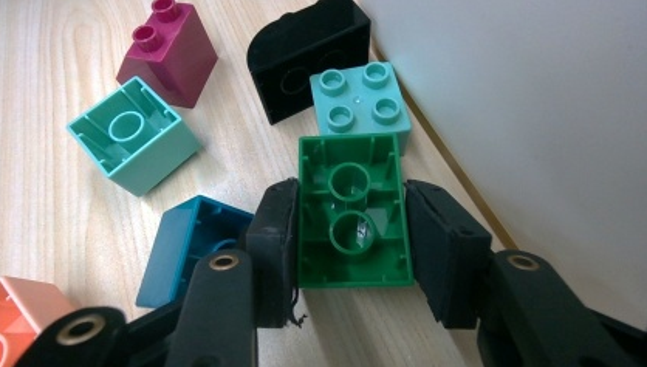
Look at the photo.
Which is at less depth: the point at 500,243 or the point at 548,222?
point at 548,222
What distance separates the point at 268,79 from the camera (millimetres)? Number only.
121
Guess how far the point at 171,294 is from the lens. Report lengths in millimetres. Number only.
73
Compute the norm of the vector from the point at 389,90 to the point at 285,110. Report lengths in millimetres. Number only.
43
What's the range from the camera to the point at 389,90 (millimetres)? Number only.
121
